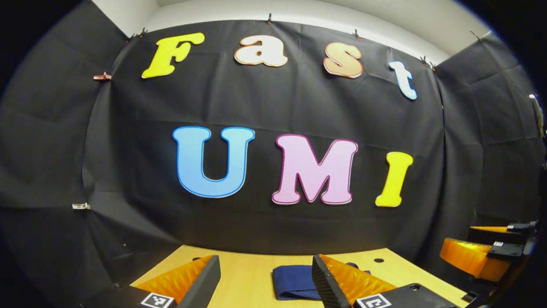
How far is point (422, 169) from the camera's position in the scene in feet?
2.440

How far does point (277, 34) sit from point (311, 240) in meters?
1.070

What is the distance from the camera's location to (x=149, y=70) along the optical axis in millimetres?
695

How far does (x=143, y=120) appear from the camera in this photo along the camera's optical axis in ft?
2.228

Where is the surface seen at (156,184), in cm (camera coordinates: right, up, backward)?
(-49.4, -13.4, -68.2)

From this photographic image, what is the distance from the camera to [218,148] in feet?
2.303

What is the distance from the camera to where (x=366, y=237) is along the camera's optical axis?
0.753 metres

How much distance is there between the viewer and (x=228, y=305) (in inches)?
15.52

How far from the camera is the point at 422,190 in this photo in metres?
0.740

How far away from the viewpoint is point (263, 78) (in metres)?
0.704

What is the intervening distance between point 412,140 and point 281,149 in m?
0.646

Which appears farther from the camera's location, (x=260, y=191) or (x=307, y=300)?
(x=260, y=191)

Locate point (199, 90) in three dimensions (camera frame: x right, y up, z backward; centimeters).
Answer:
(-29.8, 30.5, -69.9)

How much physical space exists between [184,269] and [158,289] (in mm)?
33

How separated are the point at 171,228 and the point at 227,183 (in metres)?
0.387

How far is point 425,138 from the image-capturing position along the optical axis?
0.742 m

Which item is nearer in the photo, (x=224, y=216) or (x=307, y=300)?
(x=307, y=300)

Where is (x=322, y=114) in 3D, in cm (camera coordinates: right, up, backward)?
(19.2, 17.8, -70.8)

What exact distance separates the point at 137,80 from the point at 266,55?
62.9 cm

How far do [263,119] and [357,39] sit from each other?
698 mm
